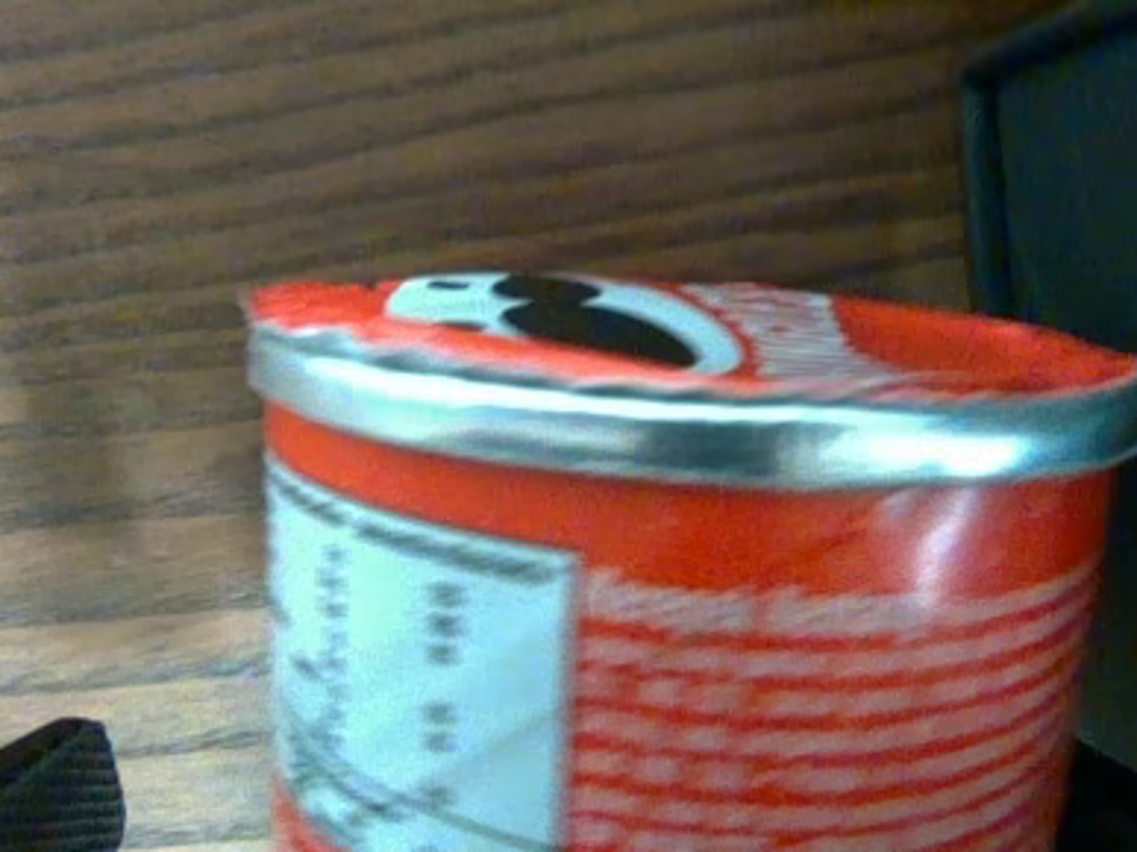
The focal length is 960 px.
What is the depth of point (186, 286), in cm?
11.3
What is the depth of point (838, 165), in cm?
11.1
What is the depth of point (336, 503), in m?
0.062
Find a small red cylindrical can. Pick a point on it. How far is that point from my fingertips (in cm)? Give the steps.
Where the fingertips would meet: at (538, 774), depth ≈ 9.5 cm
Small red cylindrical can: at (694, 518), depth ≈ 5.4 cm
Ahead = object depth - fingertip depth = 5.4 - 9.5 = -4.1 cm
Right of the fingertips ≈ 0.9 cm
Down from the fingertips ≈ -2.9 cm
Total distance = √(ahead² + right² + down²) = √((-4.1)² + 0.9² + (-2.9)²) = 5.1 cm
